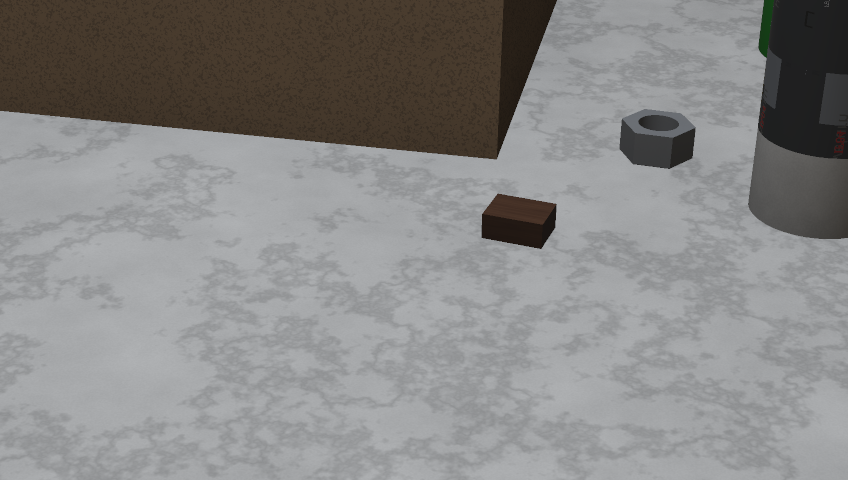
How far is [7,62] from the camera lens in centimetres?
79.6

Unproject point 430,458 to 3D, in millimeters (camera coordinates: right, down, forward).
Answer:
(2, 77, 542)

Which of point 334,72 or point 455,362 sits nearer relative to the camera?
point 455,362

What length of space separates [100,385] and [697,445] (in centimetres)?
22.3

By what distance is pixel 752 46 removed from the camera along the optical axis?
91.5 cm

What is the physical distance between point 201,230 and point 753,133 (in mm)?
297

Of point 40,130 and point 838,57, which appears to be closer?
point 838,57

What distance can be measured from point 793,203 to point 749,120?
132 millimetres

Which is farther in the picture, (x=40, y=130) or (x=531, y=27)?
(x=531, y=27)

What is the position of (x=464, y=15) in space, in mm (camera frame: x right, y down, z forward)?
(19, -107, 735)

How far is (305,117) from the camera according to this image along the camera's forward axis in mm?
777

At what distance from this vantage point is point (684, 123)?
30.22 inches

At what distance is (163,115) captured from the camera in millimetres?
792

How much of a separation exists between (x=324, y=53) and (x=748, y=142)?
0.222 meters

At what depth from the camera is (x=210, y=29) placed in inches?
30.11

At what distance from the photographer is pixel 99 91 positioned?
793mm

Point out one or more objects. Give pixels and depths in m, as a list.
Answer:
- nut (657,138): 0.754 m

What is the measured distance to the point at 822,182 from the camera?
0.684 m
